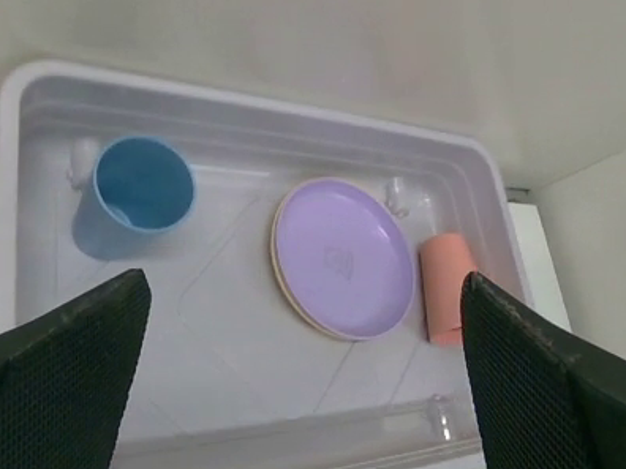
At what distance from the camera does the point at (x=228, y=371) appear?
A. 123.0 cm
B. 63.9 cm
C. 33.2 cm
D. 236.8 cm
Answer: B
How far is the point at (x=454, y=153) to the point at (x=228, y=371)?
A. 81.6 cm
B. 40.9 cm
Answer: B
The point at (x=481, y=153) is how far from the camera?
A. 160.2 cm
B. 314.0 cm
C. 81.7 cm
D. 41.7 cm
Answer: C
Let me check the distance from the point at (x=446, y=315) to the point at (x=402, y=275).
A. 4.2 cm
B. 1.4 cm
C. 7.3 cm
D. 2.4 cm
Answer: C
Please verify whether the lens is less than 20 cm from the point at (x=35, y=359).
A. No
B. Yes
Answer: B
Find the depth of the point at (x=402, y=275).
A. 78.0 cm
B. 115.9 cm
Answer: A
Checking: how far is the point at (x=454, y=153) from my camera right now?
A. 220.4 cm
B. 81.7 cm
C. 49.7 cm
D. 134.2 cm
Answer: B
